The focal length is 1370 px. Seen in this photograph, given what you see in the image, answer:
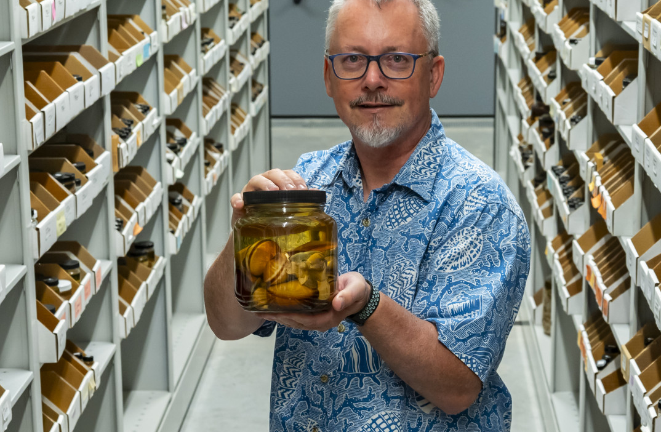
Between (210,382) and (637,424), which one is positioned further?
(210,382)

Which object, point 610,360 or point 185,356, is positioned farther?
point 185,356

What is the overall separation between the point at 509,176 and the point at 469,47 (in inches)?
159

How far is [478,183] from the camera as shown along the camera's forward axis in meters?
2.34

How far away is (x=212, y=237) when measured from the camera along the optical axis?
27.3 feet

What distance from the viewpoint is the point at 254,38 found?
986cm

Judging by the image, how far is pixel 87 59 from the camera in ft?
14.8

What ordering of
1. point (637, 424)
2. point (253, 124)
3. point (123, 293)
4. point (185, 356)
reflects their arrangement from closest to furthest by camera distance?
point (637, 424) < point (123, 293) < point (185, 356) < point (253, 124)

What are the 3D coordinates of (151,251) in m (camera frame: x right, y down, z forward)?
(-0.73, 0.15, 5.63)

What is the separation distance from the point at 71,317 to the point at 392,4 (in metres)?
2.11

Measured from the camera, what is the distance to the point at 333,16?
237 centimetres

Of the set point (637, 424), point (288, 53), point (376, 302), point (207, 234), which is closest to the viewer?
point (376, 302)

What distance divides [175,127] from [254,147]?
3546mm

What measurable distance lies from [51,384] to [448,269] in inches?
89.6

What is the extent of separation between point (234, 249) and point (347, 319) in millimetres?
235

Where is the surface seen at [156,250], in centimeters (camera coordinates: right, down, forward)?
(-75, 15, 591)

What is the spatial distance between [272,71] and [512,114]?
213 inches

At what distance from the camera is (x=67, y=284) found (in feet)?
13.7

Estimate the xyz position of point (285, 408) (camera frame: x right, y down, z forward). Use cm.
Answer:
(-8, 34, 244)

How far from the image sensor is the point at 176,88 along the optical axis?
6133mm

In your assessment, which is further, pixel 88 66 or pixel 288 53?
pixel 288 53

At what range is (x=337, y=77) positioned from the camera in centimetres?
233

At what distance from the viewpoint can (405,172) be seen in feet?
7.69
